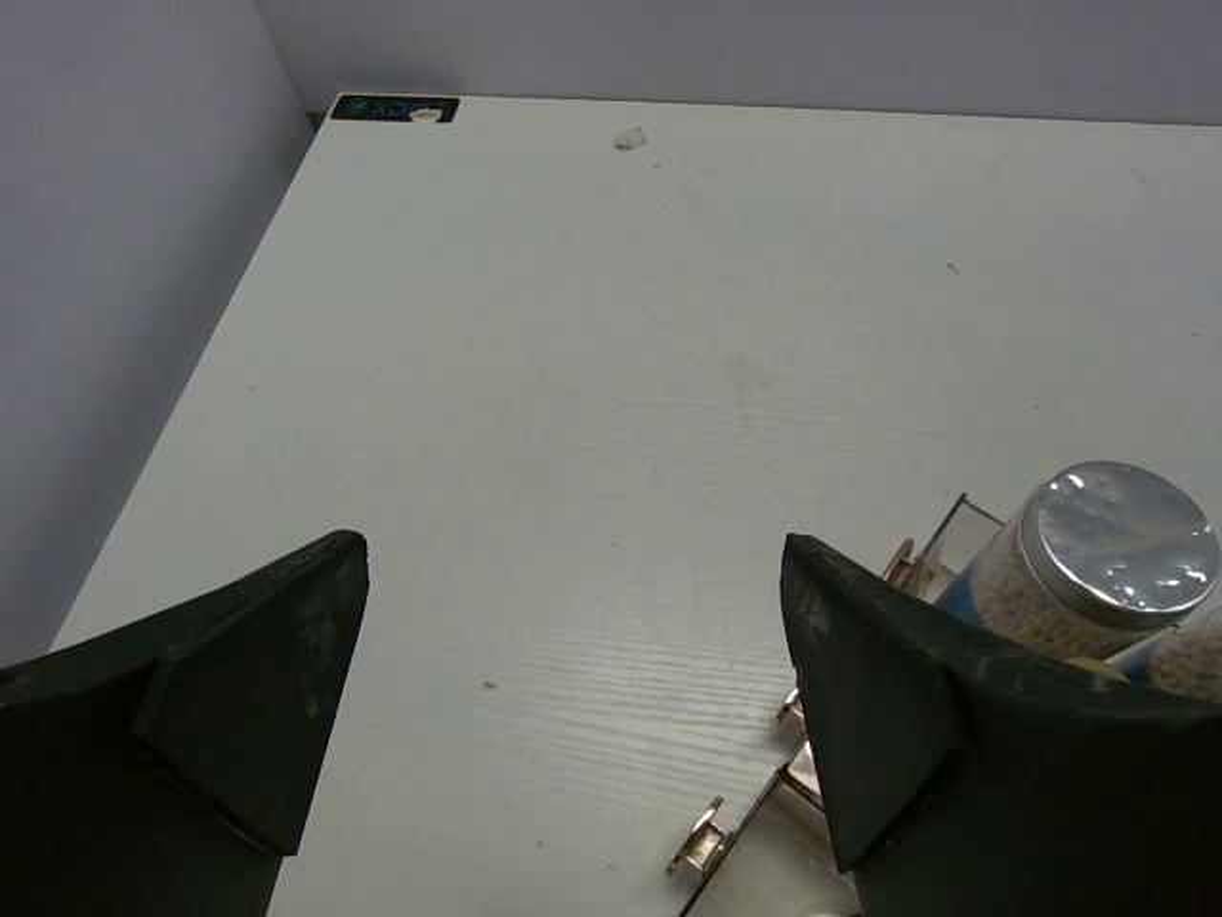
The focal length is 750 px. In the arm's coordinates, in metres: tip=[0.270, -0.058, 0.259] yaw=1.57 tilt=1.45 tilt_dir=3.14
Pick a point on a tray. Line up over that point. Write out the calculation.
Tray: at (755, 822)
Spot straight below the gripper: (598, 779)
Gap right in the image: about 0.073 m
Gap up in the image: about -0.020 m
Image right, in the arm's axes = (cos(yaw), sin(yaw)) = (cos(1.57), sin(1.57)) = (0.001, 1.000)
Image up, in the arm's axes = (-sin(yaw), cos(yaw)) = (-1.000, 0.001)
Move = gap right * image right + gap up * image up = 0.073 * (0.001, 1.000) + (-0.020) * (-1.000, 0.001) = (0.020, 0.073) m
New position = tip + move = (0.270, -0.058) + (0.020, 0.073) = (0.290, 0.015) m
Length of the move = sqrt(0.020^2 + 0.073^2) = 0.076 m
Lined up before moving (within 0.02 m)? 0.076 >= 0.02, so no
